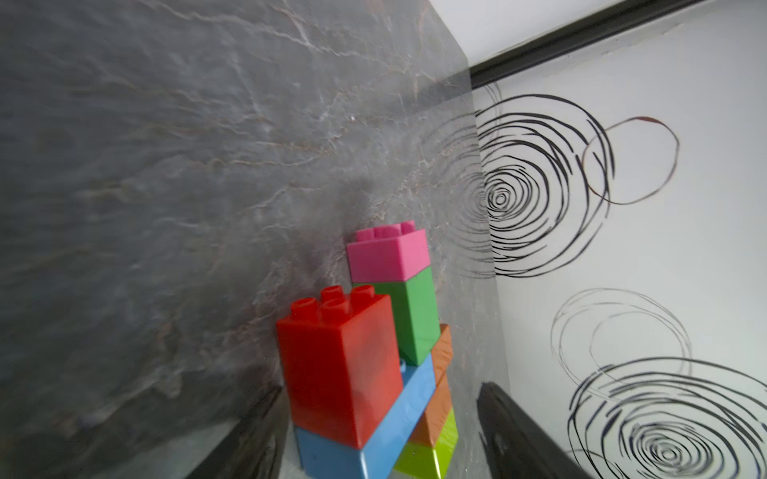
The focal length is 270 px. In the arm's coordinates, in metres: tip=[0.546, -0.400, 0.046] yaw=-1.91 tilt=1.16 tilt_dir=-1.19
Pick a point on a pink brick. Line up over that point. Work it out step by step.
Pink brick: pixel (390, 250)
Going straight down, the gripper lands at: (381, 392)
Offset right in the picture ≈ 0.014 m
Offset up in the picture ≈ 0.050 m
Picture right, in the arm's axes = (cos(yaw), sin(yaw)) = (cos(-1.91), sin(-1.91)) = (-0.333, -0.943)
Picture up, in the arm's axes = (-sin(yaw), cos(yaw)) = (0.943, -0.333)
Move = offset right · picture right + offset up · picture up = 0.014 · (-0.333, -0.943) + 0.050 · (0.943, -0.333) = (0.042, -0.030) m
Target = tip + move = (0.546, -0.400) + (0.042, -0.030) = (0.588, -0.430) m
Distance to move = √(0.042² + (-0.030)²) = 0.052 m
Lined up already (within 0.02 m)? 0.052 ≥ 0.02, so no
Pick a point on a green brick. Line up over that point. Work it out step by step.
Green brick: pixel (414, 298)
Going straight down, the gripper lands at: (381, 392)
Offset right in the picture ≈ 0.026 m
Offset up in the picture ≈ 0.031 m
Picture right, in the arm's axes = (cos(yaw), sin(yaw)) = (cos(-1.91), sin(-1.91)) = (-0.333, -0.943)
Picture up, in the arm's axes = (-sin(yaw), cos(yaw)) = (0.943, -0.333)
Move = offset right · picture right + offset up · picture up = 0.026 · (-0.333, -0.943) + 0.031 · (0.943, -0.333) = (0.021, -0.035) m
Target = tip + move = (0.546, -0.400) + (0.021, -0.035) = (0.567, -0.435) m
Distance to move = √(0.021² + (-0.035)²) = 0.041 m
Lined up already (within 0.02 m)? 0.041 ≥ 0.02, so no
